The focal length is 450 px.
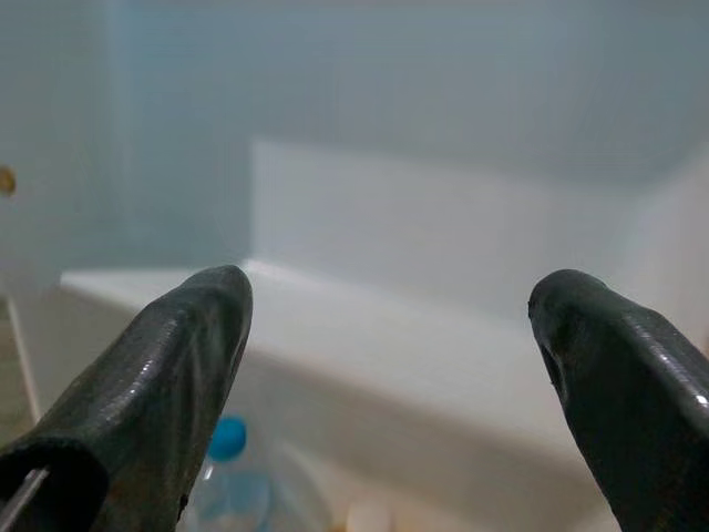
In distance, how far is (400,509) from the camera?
30.0cm

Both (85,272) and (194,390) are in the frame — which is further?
(85,272)

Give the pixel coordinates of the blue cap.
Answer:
[228, 439]

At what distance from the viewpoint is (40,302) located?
267 mm

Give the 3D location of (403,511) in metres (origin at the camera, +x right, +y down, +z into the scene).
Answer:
(0.034, 0.171, 0.300)

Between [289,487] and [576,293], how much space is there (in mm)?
304

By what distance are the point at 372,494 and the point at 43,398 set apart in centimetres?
22.8

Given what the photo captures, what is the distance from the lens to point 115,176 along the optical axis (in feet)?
0.902

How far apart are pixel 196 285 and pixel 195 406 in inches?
0.91

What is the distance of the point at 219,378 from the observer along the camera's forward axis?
0.081 meters

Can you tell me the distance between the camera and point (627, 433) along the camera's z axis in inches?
2.65

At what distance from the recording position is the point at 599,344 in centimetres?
7.4

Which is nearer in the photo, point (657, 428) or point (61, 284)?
point (657, 428)

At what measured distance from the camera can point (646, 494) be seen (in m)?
0.064

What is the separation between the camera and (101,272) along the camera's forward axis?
0.273m

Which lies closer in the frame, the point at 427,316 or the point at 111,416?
the point at 111,416

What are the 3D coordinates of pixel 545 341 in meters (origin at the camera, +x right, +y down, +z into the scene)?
(0.041, 0.017, 0.094)
